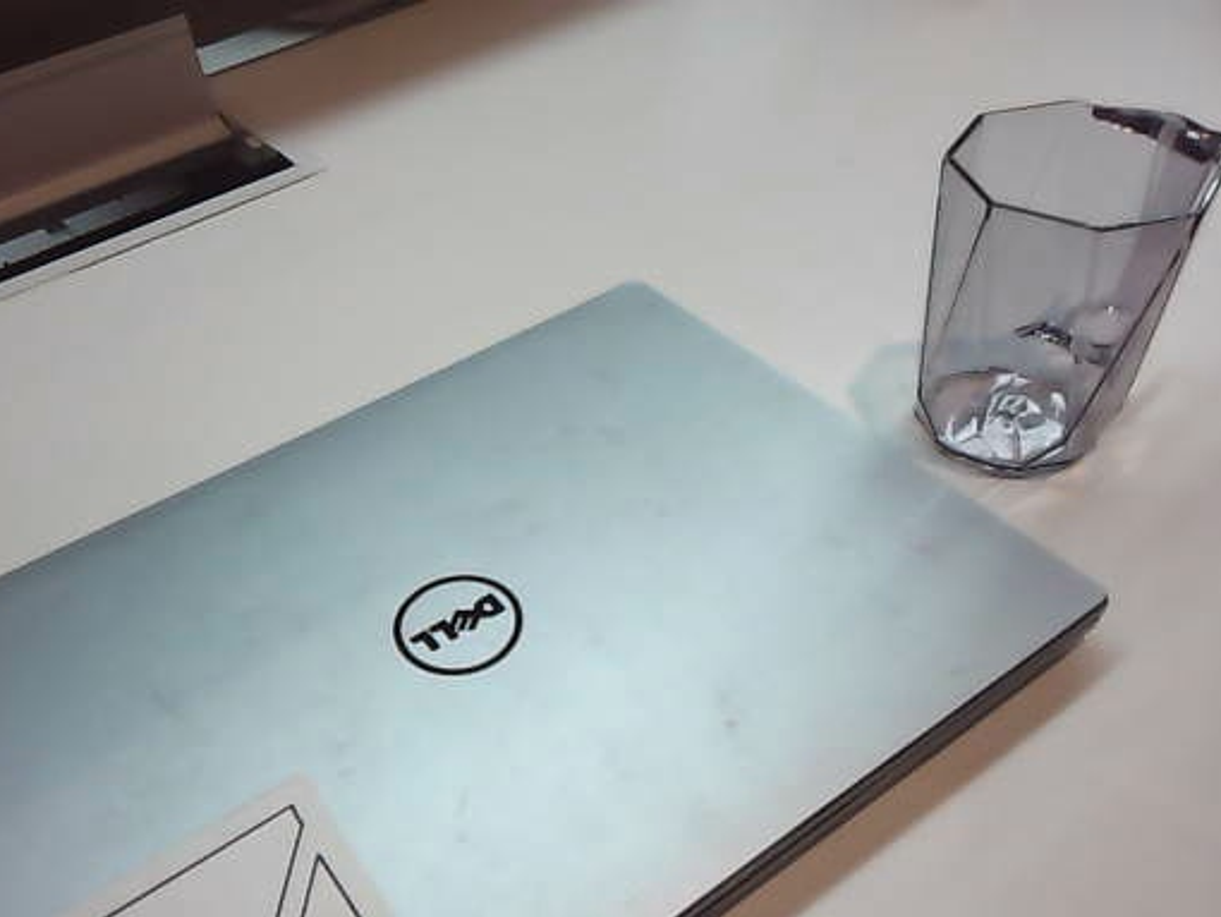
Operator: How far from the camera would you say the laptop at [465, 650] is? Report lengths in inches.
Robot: 13 inches
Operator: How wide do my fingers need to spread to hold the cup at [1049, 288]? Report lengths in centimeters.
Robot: 7 centimeters
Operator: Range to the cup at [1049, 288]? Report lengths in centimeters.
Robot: 33 centimeters
